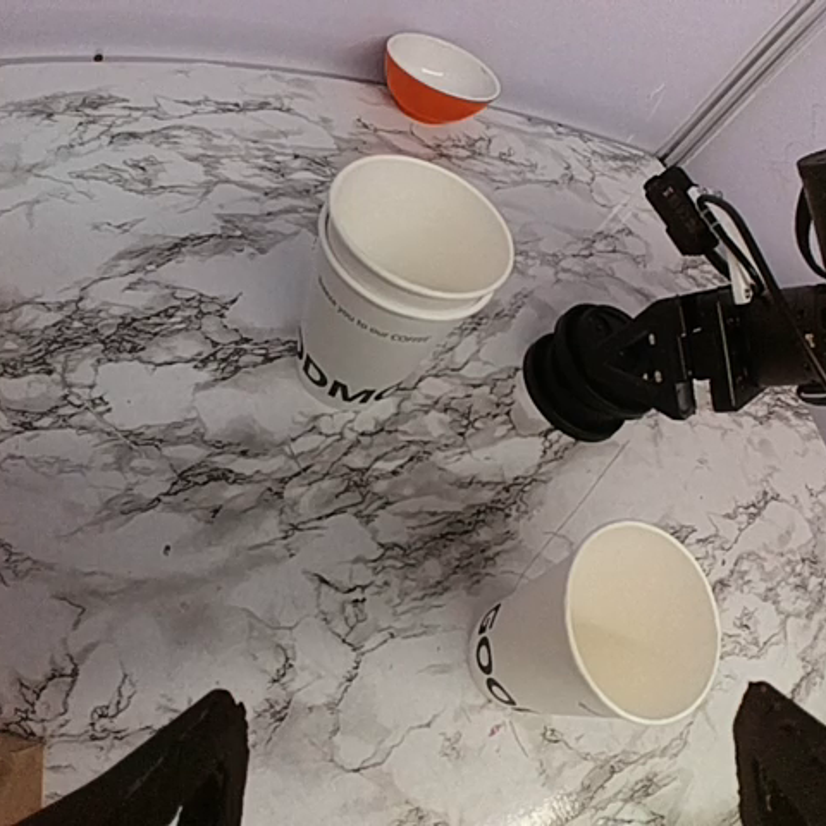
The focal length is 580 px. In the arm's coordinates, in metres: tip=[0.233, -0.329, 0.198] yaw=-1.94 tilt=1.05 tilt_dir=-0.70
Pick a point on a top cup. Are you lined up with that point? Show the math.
Top cup: at (417, 233)
Going straight down, the gripper lands at: (294, 723)
Gap right in the picture ≈ 0.013 m
Gap up in the picture ≈ 0.223 m
Picture right, in the arm's axes = (cos(yaw), sin(yaw)) = (cos(-1.94), sin(-1.94)) = (-0.361, -0.933)
Picture up, in the arm's axes = (-sin(yaw), cos(yaw)) = (0.933, -0.361)
Move = gap right · picture right + gap up · picture up = 0.013 · (-0.361, -0.933) + 0.223 · (0.933, -0.361) = (0.203, -0.093) m
Target = tip + move = (0.233, -0.329) + (0.203, -0.093) = (0.436, -0.422) m
Length of the move = √(0.203² + (-0.093)²) = 0.223 m
Lined up (within 0.02 m)? 0.223 ≥ 0.02, so no
